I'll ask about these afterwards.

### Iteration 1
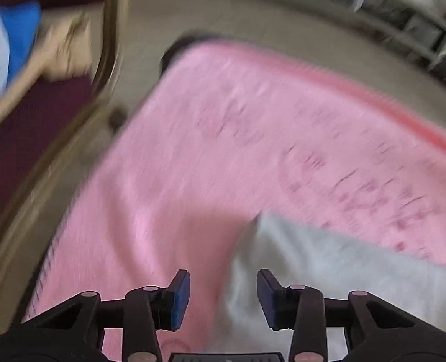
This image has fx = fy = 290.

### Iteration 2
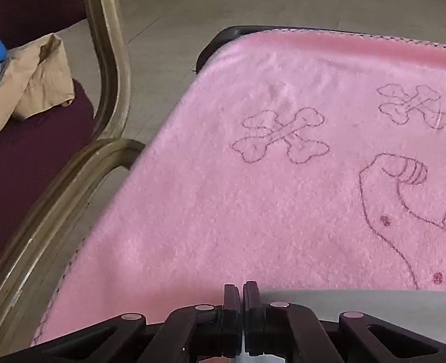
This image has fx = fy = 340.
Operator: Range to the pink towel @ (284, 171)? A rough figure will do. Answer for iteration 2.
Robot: It's 211 millimeters away.
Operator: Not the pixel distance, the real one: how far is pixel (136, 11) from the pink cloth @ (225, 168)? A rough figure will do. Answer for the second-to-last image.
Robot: Straight line: 1455 millimeters.
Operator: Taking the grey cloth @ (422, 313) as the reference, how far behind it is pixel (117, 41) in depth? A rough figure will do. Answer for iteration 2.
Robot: Looks like 155 millimeters.
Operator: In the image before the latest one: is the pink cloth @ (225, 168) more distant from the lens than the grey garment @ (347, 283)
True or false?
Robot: true
